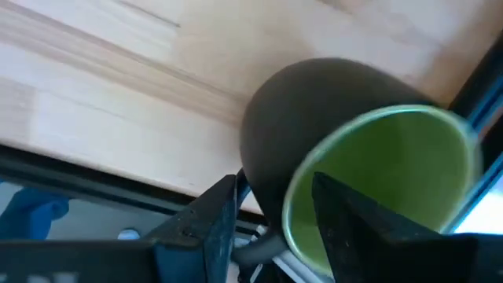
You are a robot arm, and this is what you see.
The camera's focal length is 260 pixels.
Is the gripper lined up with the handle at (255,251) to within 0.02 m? No.
